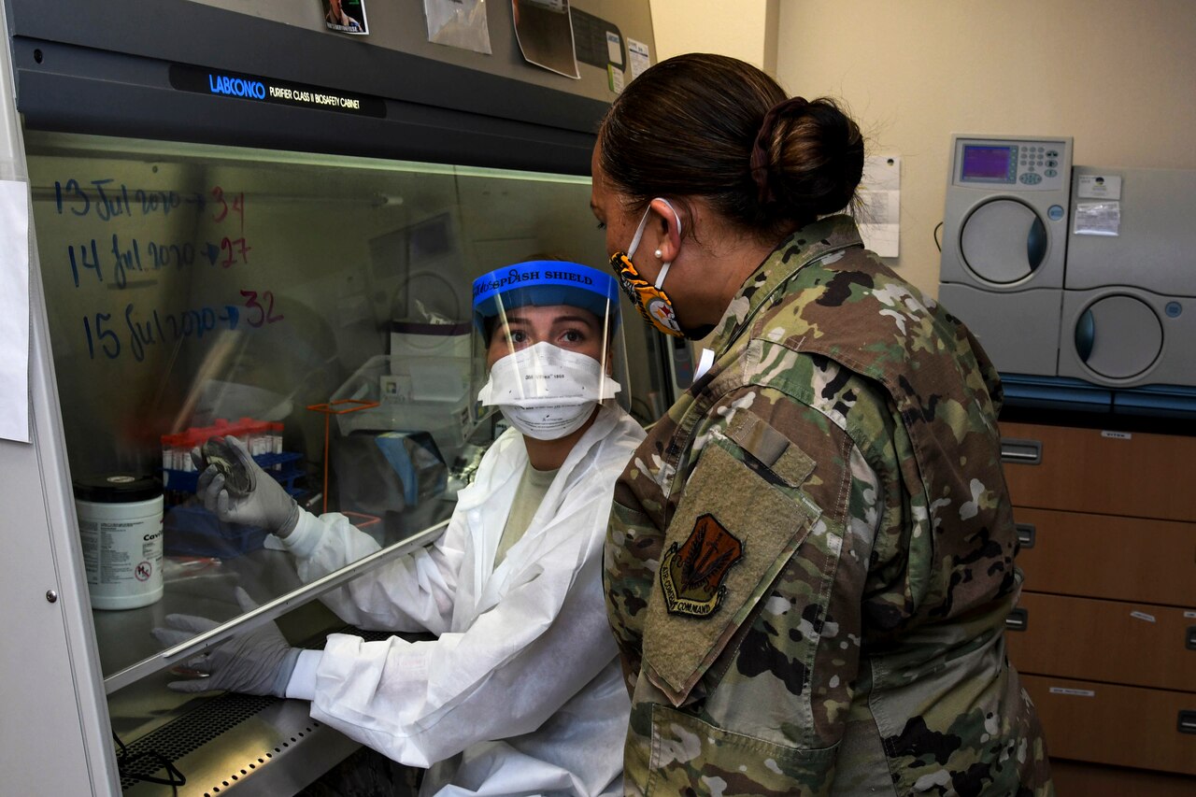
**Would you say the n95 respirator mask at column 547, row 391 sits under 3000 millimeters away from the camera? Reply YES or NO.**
YES

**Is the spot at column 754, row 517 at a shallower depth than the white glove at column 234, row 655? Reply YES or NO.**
YES

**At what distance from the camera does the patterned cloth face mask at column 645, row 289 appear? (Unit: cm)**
168.1 centimeters

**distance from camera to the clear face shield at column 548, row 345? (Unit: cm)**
203.3 centimeters

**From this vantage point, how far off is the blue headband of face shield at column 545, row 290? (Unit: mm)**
2053 millimeters

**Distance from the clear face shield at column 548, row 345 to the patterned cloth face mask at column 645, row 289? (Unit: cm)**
37.6 centimeters

